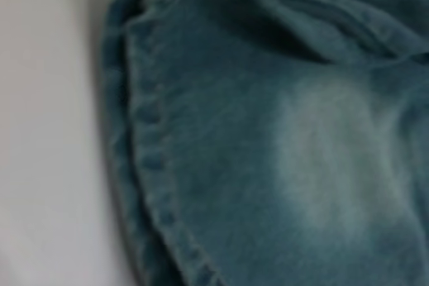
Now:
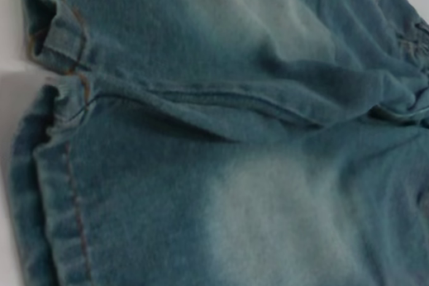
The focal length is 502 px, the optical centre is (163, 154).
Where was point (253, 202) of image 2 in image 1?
[319, 126]
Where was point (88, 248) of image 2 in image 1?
[165, 138]
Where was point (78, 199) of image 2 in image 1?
[159, 87]
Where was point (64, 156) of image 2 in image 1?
[149, 39]
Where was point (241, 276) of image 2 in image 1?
[302, 198]
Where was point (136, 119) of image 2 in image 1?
[219, 15]
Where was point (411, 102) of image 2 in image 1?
out of view
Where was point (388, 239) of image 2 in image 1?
out of view
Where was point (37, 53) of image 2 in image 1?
out of view
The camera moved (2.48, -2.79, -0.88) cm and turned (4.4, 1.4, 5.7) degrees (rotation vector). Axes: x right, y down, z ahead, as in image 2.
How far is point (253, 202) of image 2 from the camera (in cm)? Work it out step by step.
In image 1: (319, 126)
Lens distortion: small
Corrected for the turn = (319, 126) rotated by (-4.4, -1.4, -5.7) degrees = (304, 150)
Parallax in y = 150 - 202 = -52 px
Pixels from centre = 150 - 154 = -4 px
Depth = (focal length * move down - pixels from centre * move ahead) / parallax = (502 * (-2.79) - (-4) * (-0.88)) / (-52) = (-1400.58 - 3.52) / (-52) = -1404.1 / (-52) = 27.0 cm
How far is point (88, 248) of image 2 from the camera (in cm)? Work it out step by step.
In image 1: (165, 138)
Lens distortion: small
Corrected for the turn = (165, 138) rotated by (-4.4, -1.4, -5.7) degrees = (153, 177)
Parallax in y = 177 - 248 = -71 px
Pixels from centre = 177 - 154 = 23 px
Depth = (focal length * move down - pixels from centre * move ahead) / parallax = (502 * (-2.79) - 23 * (-0.88)) / (-71) = (-1400.58 - (-20.24)) / (-71) = -1380.34 / (-71) = 19.4 cm
